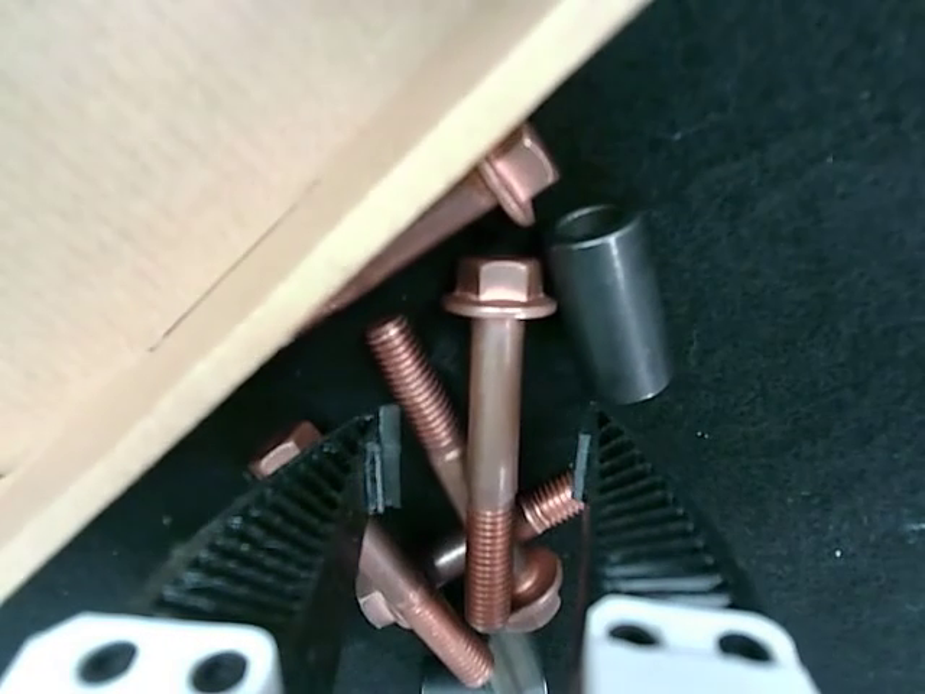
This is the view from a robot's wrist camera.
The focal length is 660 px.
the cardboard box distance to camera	5 inches
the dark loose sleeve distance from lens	5 inches
